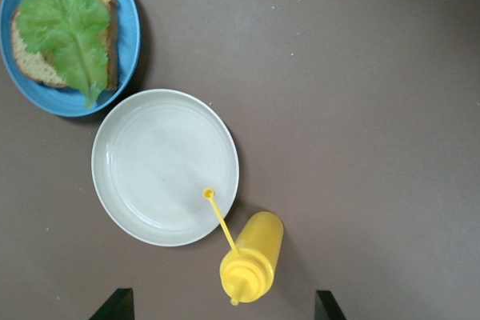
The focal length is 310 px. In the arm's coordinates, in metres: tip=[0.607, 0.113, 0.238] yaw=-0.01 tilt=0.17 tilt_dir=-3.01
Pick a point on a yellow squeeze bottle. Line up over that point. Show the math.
Yellow squeeze bottle: at (248, 266)
Where the gripper would land: (267, 205)
Offset right in the image: about -0.003 m
Offset up in the image: about -0.022 m
Image right, in the arm's axes = (cos(yaw), sin(yaw)) = (cos(-0.01), sin(-0.01)) = (1.000, -0.010)
Image up, in the arm's axes = (-sin(yaw), cos(yaw)) = (0.010, 1.000)
Move = offset right * image right + offset up * image up = -0.003 * (1.000, -0.010) + (-0.022) * (0.010, 1.000) = (-0.003, -0.022) m
Goal = tip + move = (0.607, 0.113) + (-0.003, -0.022) = (0.604, 0.091) m
Distance to move = sqrt((-0.003)^2 + (-0.022)^2) = 0.022 m
Lined up to begin with (within 0.02 m)? 0.022 >= 0.02, so no
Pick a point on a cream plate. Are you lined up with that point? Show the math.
Cream plate: at (162, 147)
Where the gripper would land: (267, 205)
Offset right in the image: about -0.137 m
Offset up in the image: about 0.075 m
Image right, in the arm's axes = (cos(yaw), sin(yaw)) = (cos(-0.01), sin(-0.01)) = (1.000, -0.010)
Image up, in the arm's axes = (-sin(yaw), cos(yaw)) = (0.010, 1.000)
Move = offset right * image right + offset up * image up = -0.137 * (1.000, -0.010) + 0.075 * (0.010, 1.000) = (-0.136, 0.076) m
Goal = tip + move = (0.607, 0.113) + (-0.136, 0.076) = (0.471, 0.189) m
Distance to move = sqrt((-0.136)^2 + 0.076^2) = 0.156 m
Lined up (within 0.02 m)? 0.156 >= 0.02, so no
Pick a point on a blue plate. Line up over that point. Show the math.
Blue plate: at (63, 102)
Where the gripper would land: (267, 205)
Offset right in the image: about -0.272 m
Offset up in the image: about 0.136 m
Image right, in the arm's axes = (cos(yaw), sin(yaw)) = (cos(-0.01), sin(-0.01)) = (1.000, -0.010)
Image up, in the arm's axes = (-sin(yaw), cos(yaw)) = (0.010, 1.000)
Move = offset right * image right + offset up * image up = -0.272 * (1.000, -0.010) + 0.136 * (0.010, 1.000) = (-0.271, 0.139) m
Goal = tip + move = (0.607, 0.113) + (-0.271, 0.139) = (0.336, 0.252) m
Distance to move = sqrt((-0.271)^2 + 0.139^2) = 0.305 m
Lined up to begin with (within 0.02 m)? 0.305 >= 0.02, so no
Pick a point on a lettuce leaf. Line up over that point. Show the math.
Lettuce leaf: at (63, 25)
Where the gripper would land: (267, 205)
Offset right in the image: about -0.242 m
Offset up in the image: about 0.224 m
Image right, in the arm's axes = (cos(yaw), sin(yaw)) = (cos(-0.01), sin(-0.01)) = (1.000, -0.010)
Image up, in the arm's axes = (-sin(yaw), cos(yaw)) = (0.010, 1.000)
Move = offset right * image right + offset up * image up = -0.242 * (1.000, -0.010) + 0.224 * (0.010, 1.000) = (-0.240, 0.226) m
Goal = tip + move = (0.607, 0.113) + (-0.240, 0.226) = (0.367, 0.339) m
Distance to move = sqrt((-0.240)^2 + 0.226^2) = 0.330 m
Lined up to begin with (within 0.02 m)? 0.330 >= 0.02, so no
